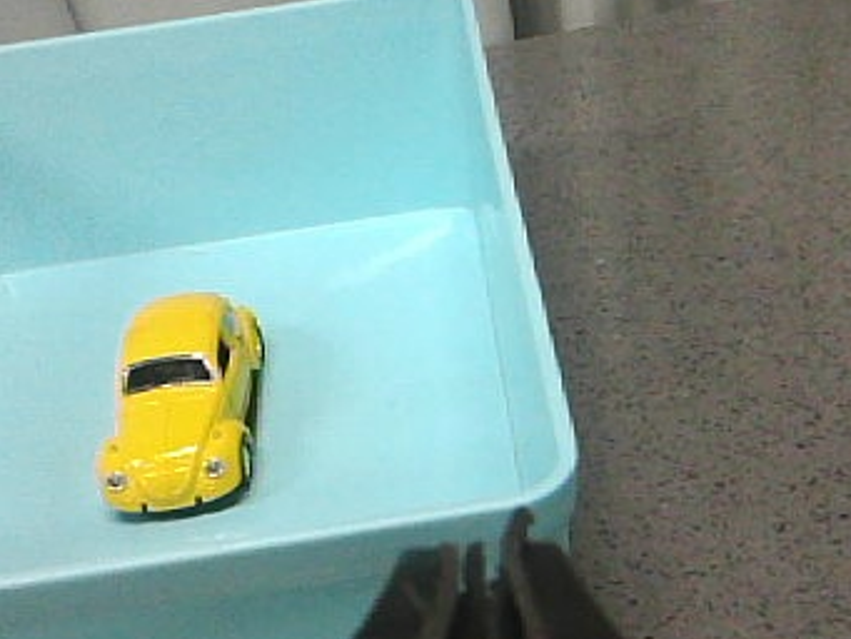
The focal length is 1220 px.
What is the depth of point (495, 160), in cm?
36.2
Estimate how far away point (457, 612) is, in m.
0.108
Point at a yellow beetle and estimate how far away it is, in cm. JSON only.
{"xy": [178, 453], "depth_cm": 39.0}
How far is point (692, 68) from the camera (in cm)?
64.7
